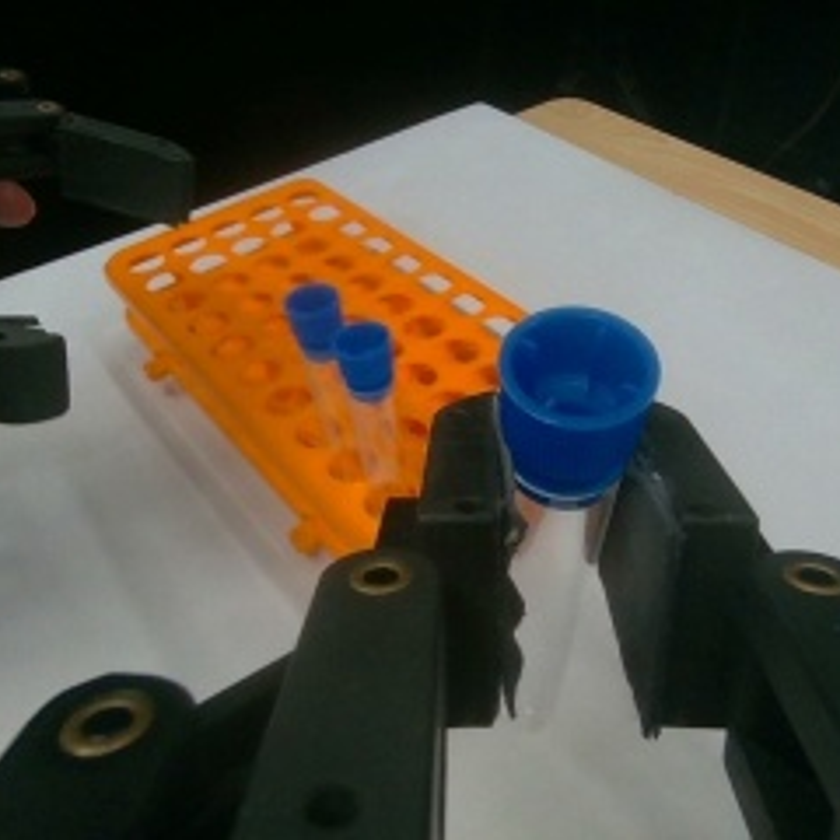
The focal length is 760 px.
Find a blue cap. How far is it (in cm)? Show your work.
Position in the image: (579, 362)
Opposite edges: (571, 506), (584, 311)
Span in pixels = sqrt((584 - 571)**2 + (506 - 311)**2) = 195 px
Real span ~ 2.0 cm
Depth = focal length * real span / span in pixels = 760 * 2.0 / 195 = 7.8 cm
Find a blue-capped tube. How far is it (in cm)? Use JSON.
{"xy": [362, 341], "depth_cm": 20.7}
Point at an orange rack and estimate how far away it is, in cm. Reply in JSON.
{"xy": [204, 278], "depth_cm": 35.8}
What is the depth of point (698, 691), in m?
0.078
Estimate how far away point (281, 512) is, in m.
0.315
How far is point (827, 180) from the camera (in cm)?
150.9
